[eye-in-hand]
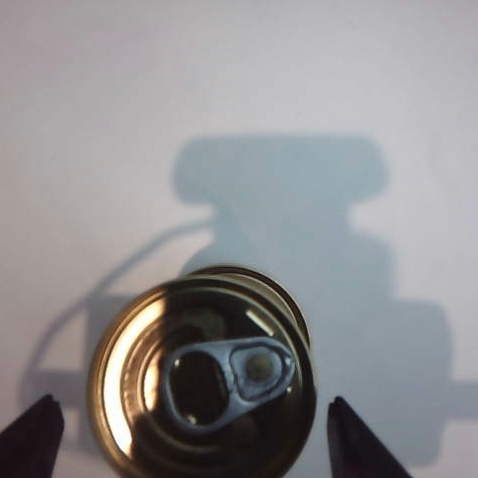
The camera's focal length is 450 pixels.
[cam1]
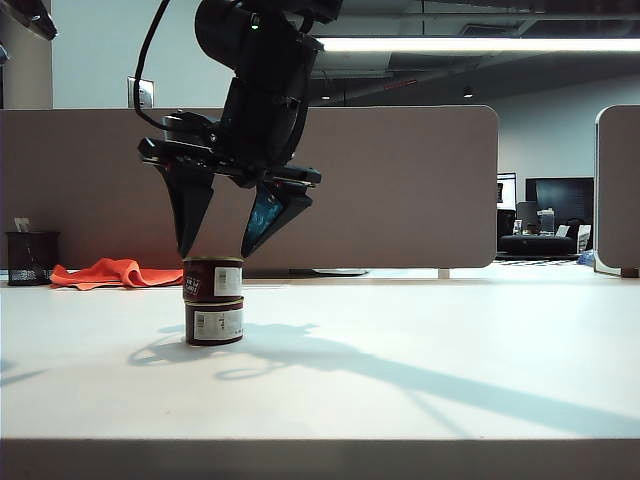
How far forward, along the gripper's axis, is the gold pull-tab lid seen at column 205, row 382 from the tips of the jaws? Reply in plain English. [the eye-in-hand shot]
The gold pull-tab lid seen at column 205, row 382 lies ahead of the gripper tips, along the gripper axis, by 1.1 cm.
